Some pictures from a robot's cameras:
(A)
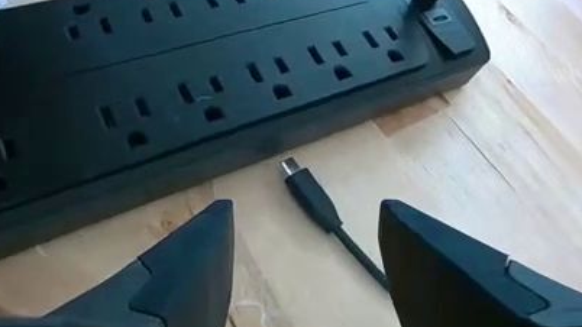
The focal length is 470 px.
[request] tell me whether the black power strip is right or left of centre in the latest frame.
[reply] left
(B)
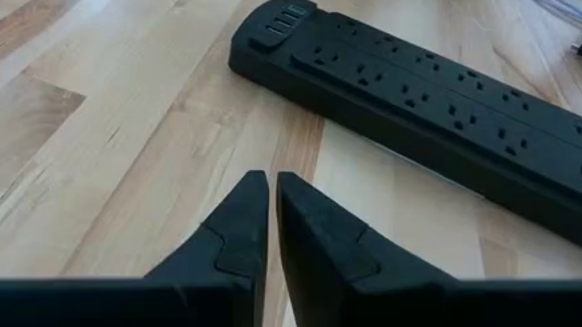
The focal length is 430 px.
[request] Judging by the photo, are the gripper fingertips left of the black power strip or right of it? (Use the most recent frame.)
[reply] left
